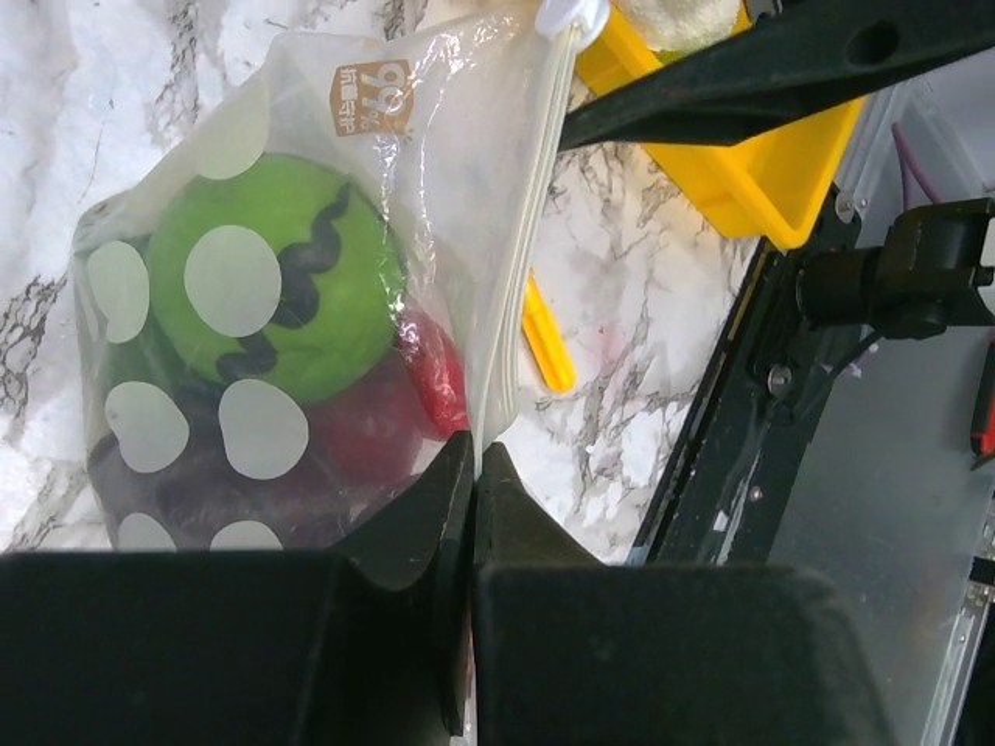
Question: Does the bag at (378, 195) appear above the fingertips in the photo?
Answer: Yes.

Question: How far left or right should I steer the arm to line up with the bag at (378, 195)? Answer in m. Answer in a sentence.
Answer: Taken left-right from the claw, the bag at (378, 195) is located 0.03 m left.

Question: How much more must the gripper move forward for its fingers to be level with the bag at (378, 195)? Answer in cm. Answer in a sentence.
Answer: Looking down the gripper's axis, the fingertips are behind the bag at (378, 195) by 6 cm.

